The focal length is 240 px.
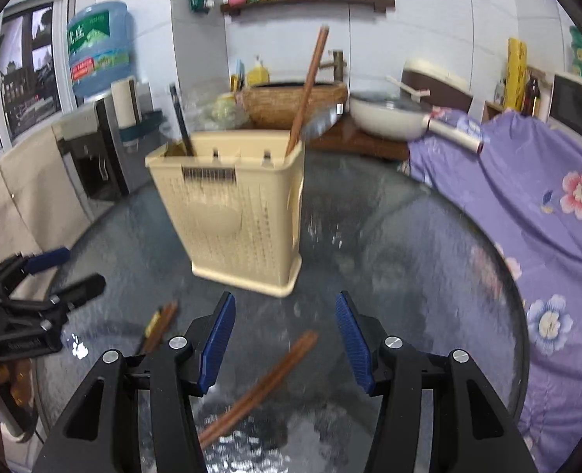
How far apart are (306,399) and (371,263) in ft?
0.603

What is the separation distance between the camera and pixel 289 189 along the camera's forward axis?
0.181 meters

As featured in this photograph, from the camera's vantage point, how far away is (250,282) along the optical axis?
0.265 m

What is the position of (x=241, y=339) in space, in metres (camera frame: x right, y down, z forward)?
(-0.049, 0.103, 0.222)

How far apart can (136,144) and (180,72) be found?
31.4cm

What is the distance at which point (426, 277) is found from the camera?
10.69 inches

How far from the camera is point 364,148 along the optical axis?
0.649 meters

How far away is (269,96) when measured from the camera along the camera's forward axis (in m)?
0.643

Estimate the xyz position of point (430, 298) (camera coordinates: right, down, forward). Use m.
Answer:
(0.168, 0.075, 0.248)

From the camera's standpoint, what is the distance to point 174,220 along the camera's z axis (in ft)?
0.763

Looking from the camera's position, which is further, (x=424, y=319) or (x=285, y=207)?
(x=424, y=319)

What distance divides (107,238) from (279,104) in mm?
593

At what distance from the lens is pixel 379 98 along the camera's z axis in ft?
2.015

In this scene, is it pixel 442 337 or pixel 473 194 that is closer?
pixel 442 337

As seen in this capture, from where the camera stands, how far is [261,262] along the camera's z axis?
235 millimetres

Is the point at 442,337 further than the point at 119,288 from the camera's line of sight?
No

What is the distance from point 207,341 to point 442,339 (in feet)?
0.802
